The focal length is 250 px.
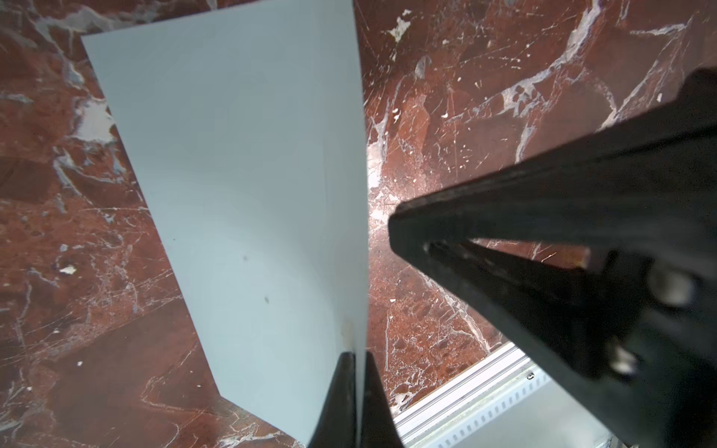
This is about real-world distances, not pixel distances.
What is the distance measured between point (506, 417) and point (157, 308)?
17.54 inches

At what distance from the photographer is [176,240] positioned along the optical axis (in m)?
0.146

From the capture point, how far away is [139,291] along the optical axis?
0.151 meters

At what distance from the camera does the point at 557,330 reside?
69 mm

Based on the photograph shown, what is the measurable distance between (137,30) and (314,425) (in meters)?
0.291

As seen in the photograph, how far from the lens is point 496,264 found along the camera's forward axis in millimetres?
83

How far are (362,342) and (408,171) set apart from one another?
11.3cm

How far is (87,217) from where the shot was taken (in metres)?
0.130

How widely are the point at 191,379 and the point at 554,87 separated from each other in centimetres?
33.2

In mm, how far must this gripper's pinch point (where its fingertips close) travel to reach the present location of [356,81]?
133

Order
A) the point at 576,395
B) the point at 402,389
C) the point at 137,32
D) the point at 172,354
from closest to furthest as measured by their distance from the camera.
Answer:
1. the point at 576,395
2. the point at 137,32
3. the point at 172,354
4. the point at 402,389

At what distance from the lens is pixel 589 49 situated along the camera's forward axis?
0.177 meters

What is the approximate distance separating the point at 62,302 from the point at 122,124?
104mm

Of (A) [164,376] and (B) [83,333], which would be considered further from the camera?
(A) [164,376]

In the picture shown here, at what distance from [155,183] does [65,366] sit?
0.130 meters

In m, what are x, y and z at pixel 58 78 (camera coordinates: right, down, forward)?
(-0.129, -0.058, 0.108)

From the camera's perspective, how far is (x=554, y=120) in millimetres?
191

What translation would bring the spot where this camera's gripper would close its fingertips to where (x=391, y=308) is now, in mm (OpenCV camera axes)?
(30, 18, 120)

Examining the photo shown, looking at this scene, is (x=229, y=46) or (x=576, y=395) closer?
(x=576, y=395)

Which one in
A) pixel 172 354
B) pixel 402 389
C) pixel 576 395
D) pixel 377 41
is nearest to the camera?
pixel 576 395

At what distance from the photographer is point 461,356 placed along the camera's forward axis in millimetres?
273

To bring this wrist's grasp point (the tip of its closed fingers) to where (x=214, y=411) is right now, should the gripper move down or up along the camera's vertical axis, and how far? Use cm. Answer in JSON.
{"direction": "down", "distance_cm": 9.3}

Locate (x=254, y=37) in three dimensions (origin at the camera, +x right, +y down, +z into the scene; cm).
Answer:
(-5.0, -8.4, 12.1)

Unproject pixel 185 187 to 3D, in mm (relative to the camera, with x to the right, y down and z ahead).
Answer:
(-93, -18, 136)

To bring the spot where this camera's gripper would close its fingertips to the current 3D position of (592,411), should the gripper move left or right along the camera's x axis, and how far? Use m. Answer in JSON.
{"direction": "right", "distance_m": 0.060}

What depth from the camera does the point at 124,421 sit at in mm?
183

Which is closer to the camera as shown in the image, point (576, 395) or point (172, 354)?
point (576, 395)
